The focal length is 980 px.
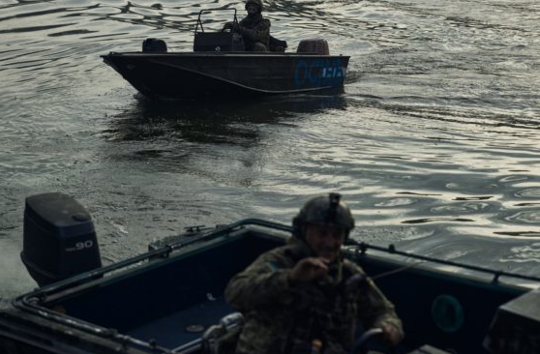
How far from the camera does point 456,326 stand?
655cm

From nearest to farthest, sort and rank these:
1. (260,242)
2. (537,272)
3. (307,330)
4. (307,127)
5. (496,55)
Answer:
(307,330), (260,242), (537,272), (307,127), (496,55)

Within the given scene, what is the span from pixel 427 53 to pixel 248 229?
17010 mm

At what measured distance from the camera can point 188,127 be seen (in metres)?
16.8

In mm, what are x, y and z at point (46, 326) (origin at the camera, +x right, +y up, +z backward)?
(-1349, -904, -5925)

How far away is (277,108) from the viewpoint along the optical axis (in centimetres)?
1852

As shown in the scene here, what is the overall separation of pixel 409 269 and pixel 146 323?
2009 mm

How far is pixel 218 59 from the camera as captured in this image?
705 inches

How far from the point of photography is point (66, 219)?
722 cm

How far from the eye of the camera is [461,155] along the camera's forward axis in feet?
46.0

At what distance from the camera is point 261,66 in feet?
61.0

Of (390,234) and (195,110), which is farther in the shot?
(195,110)

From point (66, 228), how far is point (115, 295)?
641mm

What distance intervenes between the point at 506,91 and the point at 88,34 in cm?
1150

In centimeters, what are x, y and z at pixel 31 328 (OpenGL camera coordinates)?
(-147, -94, -605)

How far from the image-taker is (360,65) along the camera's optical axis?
22930 mm

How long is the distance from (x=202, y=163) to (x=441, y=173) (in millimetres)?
3394

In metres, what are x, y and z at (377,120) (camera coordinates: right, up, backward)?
(1.87, 0.98, -16.93)

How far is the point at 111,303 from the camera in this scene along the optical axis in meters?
6.92

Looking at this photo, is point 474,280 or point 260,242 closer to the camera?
point 474,280

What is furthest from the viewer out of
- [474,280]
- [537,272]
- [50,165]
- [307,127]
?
[307,127]

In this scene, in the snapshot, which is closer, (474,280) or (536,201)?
(474,280)

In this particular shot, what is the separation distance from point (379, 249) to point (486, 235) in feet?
13.8
